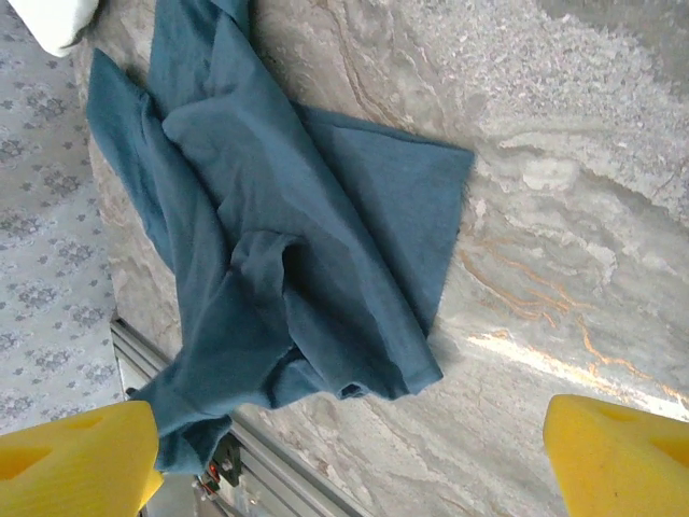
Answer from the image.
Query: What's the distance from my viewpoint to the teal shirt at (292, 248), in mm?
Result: 318 millimeters
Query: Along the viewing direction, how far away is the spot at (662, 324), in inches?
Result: 6.9 inches
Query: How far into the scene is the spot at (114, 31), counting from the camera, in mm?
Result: 471 millimeters
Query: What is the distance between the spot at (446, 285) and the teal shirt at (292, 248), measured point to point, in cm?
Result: 12.5 centimeters
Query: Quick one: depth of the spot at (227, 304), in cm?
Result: 31.8 centimeters
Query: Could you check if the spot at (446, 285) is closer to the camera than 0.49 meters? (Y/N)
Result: Y
